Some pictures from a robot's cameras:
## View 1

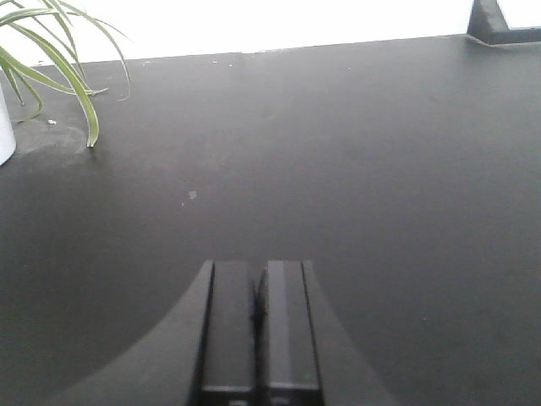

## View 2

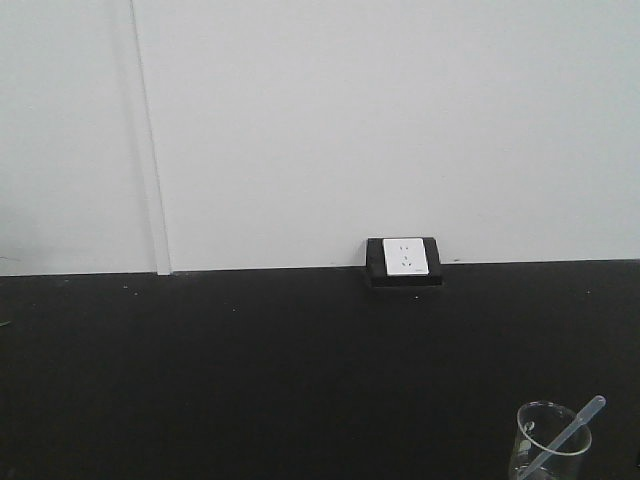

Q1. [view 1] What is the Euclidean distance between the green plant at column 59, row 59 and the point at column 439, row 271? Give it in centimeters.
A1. Roughly 47.7 centimetres.

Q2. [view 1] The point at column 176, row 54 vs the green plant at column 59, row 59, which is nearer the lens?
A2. The green plant at column 59, row 59.

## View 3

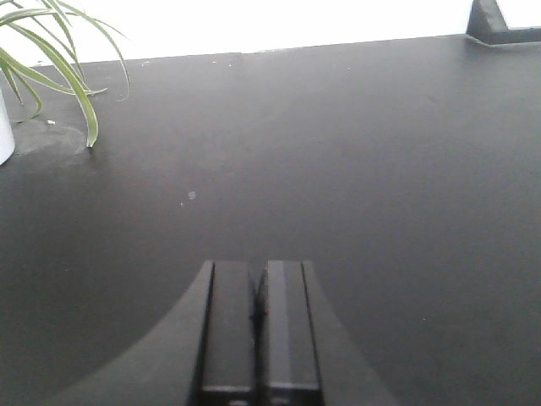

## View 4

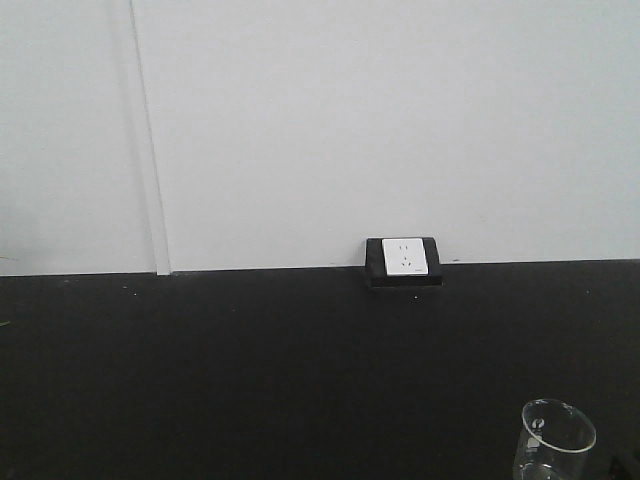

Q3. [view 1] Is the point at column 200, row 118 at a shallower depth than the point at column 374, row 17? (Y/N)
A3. Y.

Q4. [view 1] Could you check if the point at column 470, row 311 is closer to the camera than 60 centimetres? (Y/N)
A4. Y.

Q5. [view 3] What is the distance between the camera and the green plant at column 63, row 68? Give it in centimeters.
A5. Roughly 51.4 centimetres.

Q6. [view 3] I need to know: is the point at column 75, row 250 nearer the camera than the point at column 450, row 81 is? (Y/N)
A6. Y.

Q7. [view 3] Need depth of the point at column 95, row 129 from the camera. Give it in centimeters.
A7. Roughly 53.0 centimetres.

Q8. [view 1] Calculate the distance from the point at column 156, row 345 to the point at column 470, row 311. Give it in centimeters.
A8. Roughly 24.7 centimetres.

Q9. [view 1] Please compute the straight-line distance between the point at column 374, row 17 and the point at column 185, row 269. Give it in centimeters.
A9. Roughly 73.2 centimetres.

